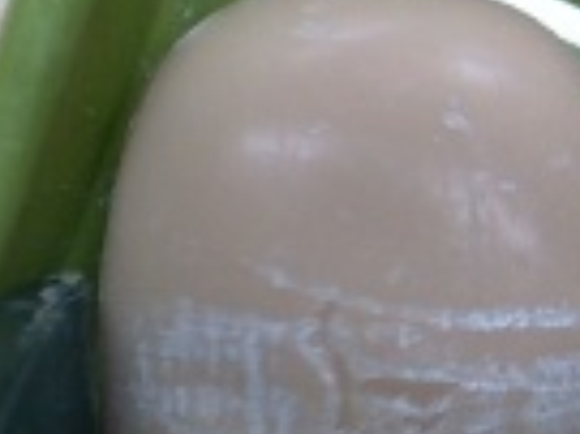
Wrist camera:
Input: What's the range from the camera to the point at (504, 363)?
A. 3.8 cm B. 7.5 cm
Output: B
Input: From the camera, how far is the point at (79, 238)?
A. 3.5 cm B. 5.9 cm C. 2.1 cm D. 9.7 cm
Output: D
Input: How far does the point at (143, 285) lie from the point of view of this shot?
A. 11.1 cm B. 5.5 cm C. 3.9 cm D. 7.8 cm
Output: D
